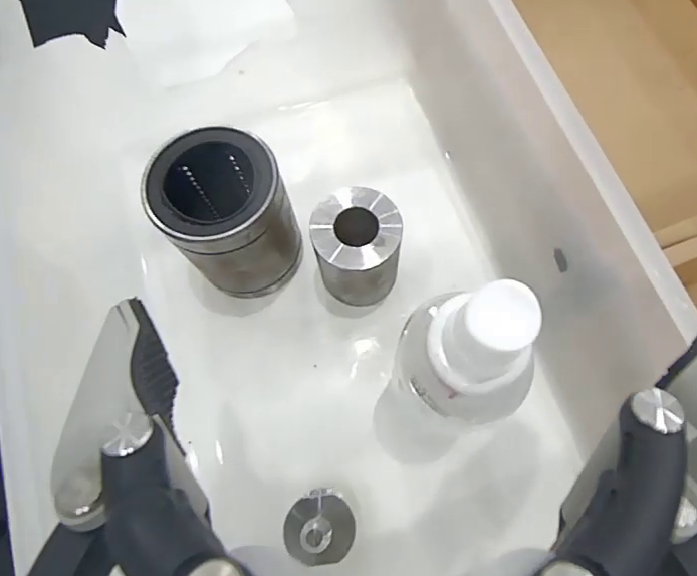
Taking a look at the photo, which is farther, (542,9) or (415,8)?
(542,9)

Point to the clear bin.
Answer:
(490, 19)

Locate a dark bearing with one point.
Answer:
(214, 210)

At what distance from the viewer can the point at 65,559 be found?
0.09m

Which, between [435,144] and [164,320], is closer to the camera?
[164,320]

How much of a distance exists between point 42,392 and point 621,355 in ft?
0.62

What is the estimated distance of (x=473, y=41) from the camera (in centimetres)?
19.5

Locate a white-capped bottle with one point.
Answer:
(480, 348)

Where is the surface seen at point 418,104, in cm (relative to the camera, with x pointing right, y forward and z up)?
(3.8, 27.2, 10.7)

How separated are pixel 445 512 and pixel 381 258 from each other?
0.375 feet

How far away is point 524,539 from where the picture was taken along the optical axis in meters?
0.20

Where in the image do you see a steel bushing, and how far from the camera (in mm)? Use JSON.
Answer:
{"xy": [358, 242], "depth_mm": 208}

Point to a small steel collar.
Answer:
[315, 523]

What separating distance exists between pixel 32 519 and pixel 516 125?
0.663ft

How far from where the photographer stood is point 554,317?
20.2 centimetres

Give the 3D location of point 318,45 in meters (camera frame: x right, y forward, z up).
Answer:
(-0.017, 0.243, 0.124)

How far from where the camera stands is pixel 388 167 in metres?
0.26

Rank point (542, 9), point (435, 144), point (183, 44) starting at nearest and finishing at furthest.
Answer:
point (183, 44), point (435, 144), point (542, 9)

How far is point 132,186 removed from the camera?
0.867 ft

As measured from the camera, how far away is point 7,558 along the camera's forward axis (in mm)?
509

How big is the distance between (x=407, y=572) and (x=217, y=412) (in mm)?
107

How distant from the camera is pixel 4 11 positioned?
187mm
